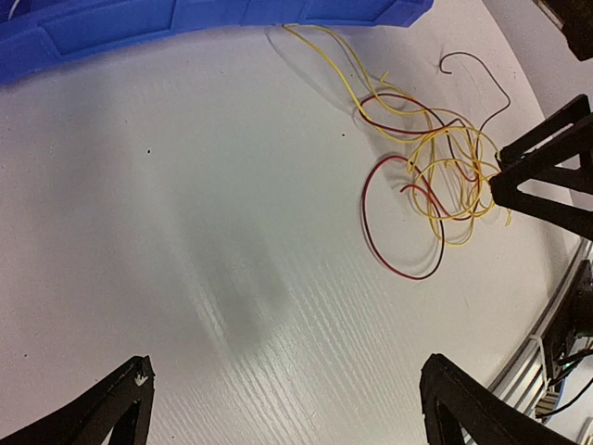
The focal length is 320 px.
Q: How far across, left or right, is the divided blue plastic bin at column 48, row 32 from the jaws?
Options: 11.7 cm to the right | 11.7 cm to the left
A: 11.7 cm to the left
Q: How much further along its pointing direction must the tool tip go to reach the level of the divided blue plastic bin?
Options: 4.2 cm | 7.2 cm
A: 7.2 cm
Q: To aim at the divided blue plastic bin, must I shift up or down in what my camera sees?
Options: up | down
A: up
